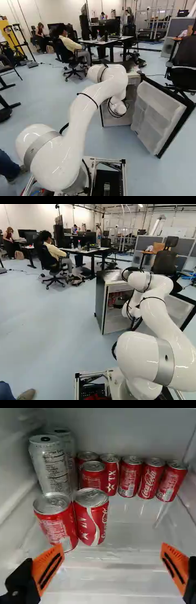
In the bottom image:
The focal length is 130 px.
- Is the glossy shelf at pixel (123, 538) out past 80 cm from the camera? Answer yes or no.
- No.
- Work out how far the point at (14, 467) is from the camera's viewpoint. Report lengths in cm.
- 24.7 cm.
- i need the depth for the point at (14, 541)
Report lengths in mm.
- 248 mm.
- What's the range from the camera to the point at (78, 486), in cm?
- 37.0 cm.
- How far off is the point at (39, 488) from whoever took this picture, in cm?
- 32.0 cm.
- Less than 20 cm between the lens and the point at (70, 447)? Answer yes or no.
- No.
